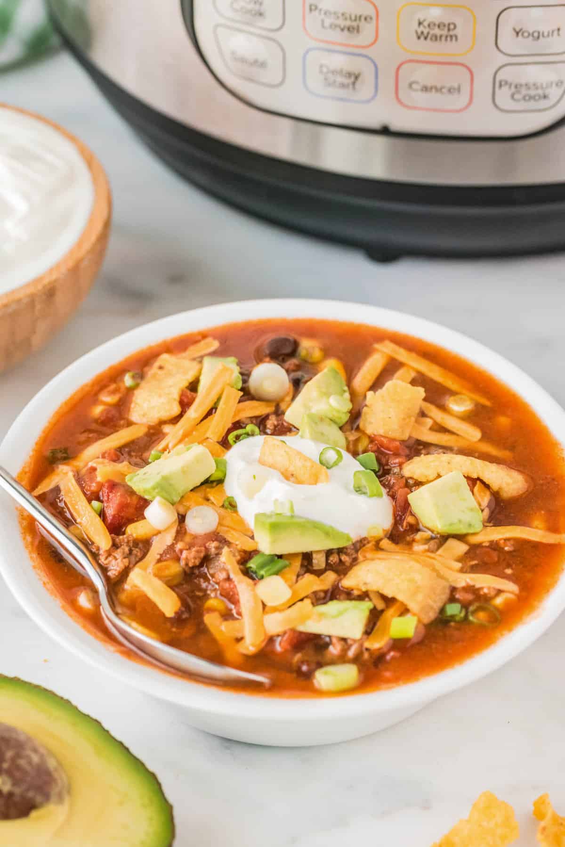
<question>Of the 'cancel' button seen at column 434, row 85 and the sour cream dollop, which lies nearer to the camera?</question>
<answer>The sour cream dollop.</answer>
<question>gripper aperture needed for the diced tomato seen at column 120, row 506? Give it in cm.</question>
<answer>1.3 centimetres.</answer>
<question>Camera distance of the avocado chunk seen at column 294, row 534? Give it in cm.</question>
<answer>41.6 centimetres.</answer>
